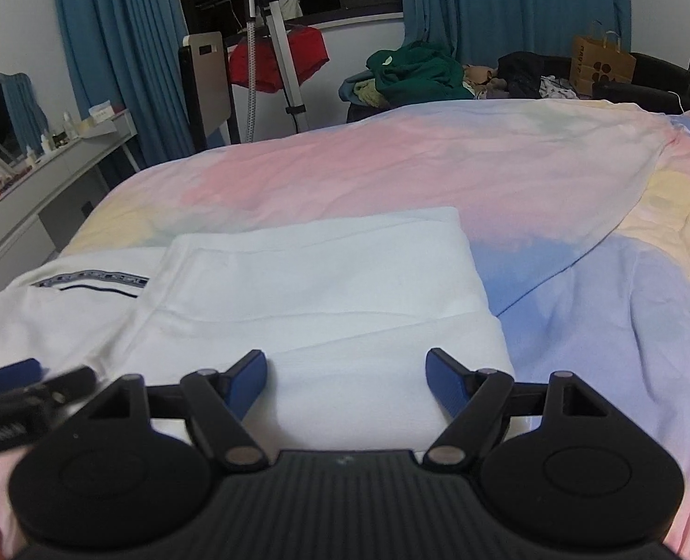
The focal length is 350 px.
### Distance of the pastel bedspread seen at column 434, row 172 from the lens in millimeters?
442

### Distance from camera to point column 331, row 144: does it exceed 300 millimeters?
yep

